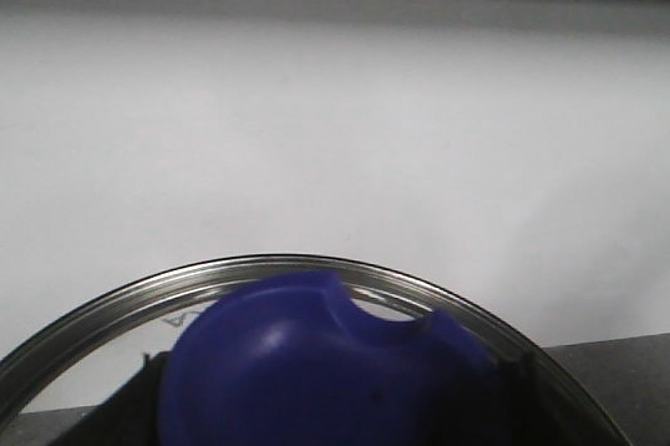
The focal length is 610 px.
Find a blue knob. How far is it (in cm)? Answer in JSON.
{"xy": [324, 424], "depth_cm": 9.9}
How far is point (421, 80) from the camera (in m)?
0.333
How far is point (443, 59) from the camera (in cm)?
33.0
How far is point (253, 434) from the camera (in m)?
0.096
